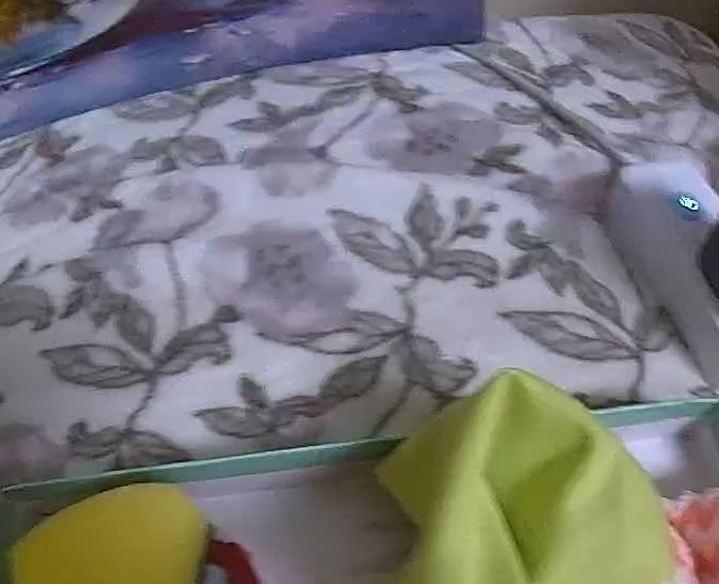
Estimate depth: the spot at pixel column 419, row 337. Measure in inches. 11.4 inches
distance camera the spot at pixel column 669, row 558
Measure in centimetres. 17.6 centimetres
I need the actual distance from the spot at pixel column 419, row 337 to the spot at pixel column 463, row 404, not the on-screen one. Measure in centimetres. 9.5 centimetres
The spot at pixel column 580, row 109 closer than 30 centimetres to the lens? No
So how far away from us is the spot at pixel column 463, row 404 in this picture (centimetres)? 19.5 centimetres
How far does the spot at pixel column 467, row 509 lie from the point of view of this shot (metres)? 0.170 metres
